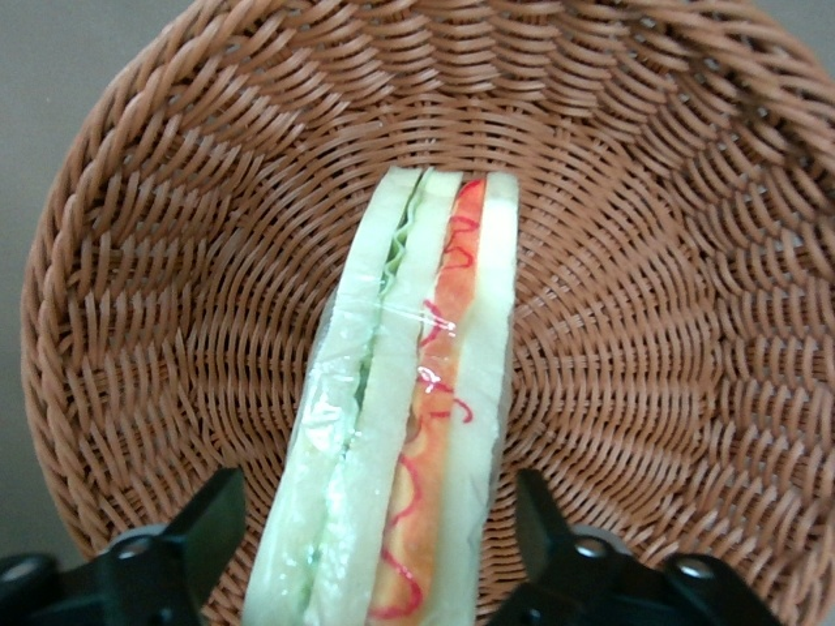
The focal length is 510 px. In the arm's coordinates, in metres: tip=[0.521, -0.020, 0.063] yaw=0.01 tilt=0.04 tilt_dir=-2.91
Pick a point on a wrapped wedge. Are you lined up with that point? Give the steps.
Wrapped wedge: pixel (406, 432)
Where the gripper would land: (383, 481)
Error right in the image ≈ 0.010 m
Error up in the image ≈ 0.032 m
Image right, in the arm's axes = (cos(yaw), sin(yaw)) = (cos(0.01), sin(0.01)) = (1.000, 0.010)
Image up, in the arm's axes = (-sin(yaw), cos(yaw)) = (-0.010, 1.000)
Move = error right · image right + error up · image up = 0.010 · (1.000, 0.010) + 0.032 · (-0.010, 1.000) = (0.010, 0.032) m
Target = tip + move = (0.521, -0.020) + (0.010, 0.032) = (0.531, 0.012) m
Distance to move = √(0.010² + 0.032²) = 0.034 m
Lined up (within 0.02 m)? 0.034 ≥ 0.02, so no
